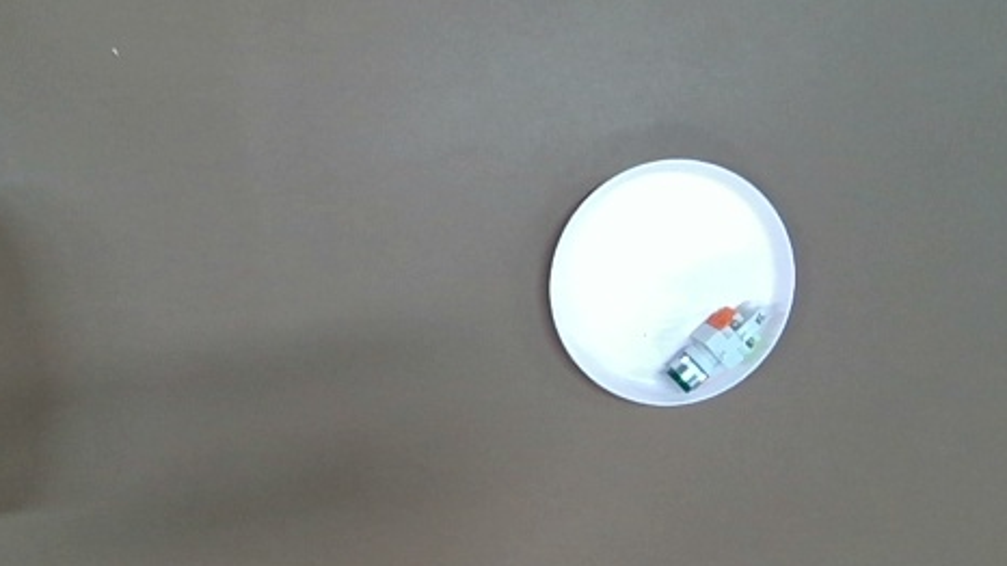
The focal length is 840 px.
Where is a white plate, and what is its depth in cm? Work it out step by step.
Position in the image: (673, 243)
Edge pixels: (672, 160), (672, 405)
Size in the image = 405 - 160 = 245 px
Actual size ≈ 18.4 cm
Distance = focal length · actual size / size in the image = 840 · 18.4 / 245 = 63.1 cm
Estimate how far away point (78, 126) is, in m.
0.61
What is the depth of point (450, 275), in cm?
64.0
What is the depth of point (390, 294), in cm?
64.2
